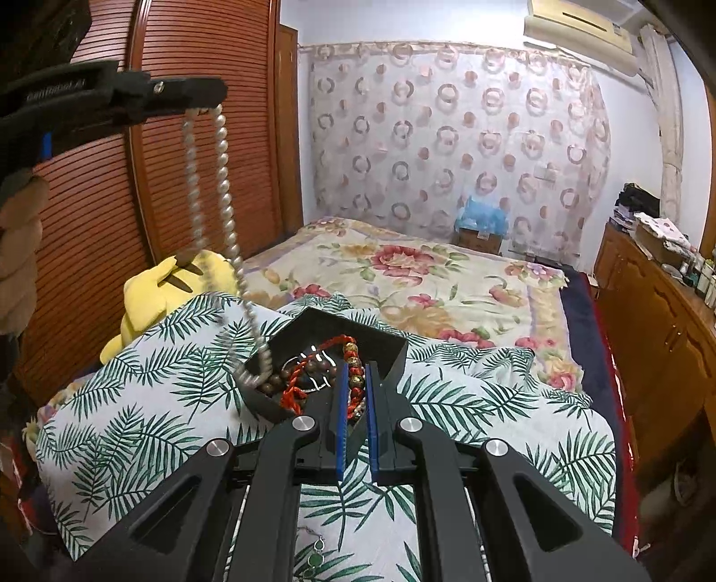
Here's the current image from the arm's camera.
Q1. How far does the camera sit from the leaf-print cloth at (x=134, y=403), in mm? No need to be exact.
A1. around 251 millimetres

Q2. ok so the point at (x=479, y=482) and the point at (x=530, y=344), which one is further away from the camera in this shot
A2. the point at (x=530, y=344)

Q3. What distance separates the point at (x=543, y=164) from the camera, in mm? No need to be exact.
A3. around 1379 millimetres

Q4. Estimate the distance from the camera to the point at (x=387, y=536). Give it in mm. No need to be exact.
A4. around 160 millimetres

Q5. Guess how far the point at (x=252, y=243) is from the lens. Give it in mm. No need to be exact.
A5. around 1223 millimetres

Q6. Going by depth from the camera, is the point at (x=531, y=199) the nearer one relative to the point at (x=186, y=421)? True or false?
A6. false

